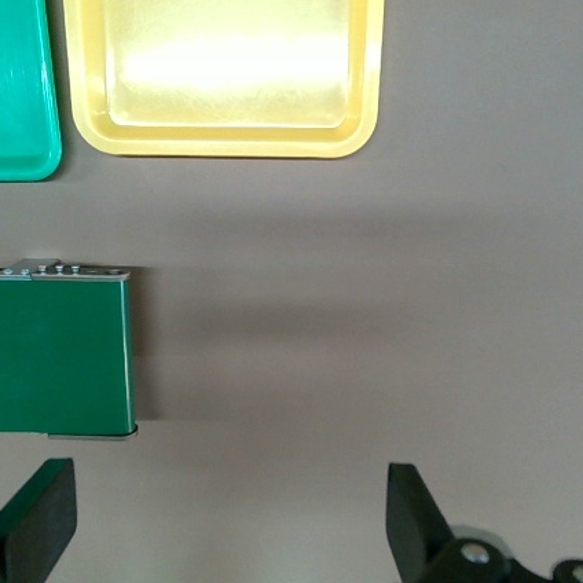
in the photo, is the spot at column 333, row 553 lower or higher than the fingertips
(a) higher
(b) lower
(b) lower
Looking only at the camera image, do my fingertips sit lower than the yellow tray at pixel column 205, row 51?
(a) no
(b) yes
(b) yes
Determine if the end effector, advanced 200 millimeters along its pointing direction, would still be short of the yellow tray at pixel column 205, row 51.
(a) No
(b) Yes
(b) Yes
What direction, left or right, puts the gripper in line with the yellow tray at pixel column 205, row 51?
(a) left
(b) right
(a) left
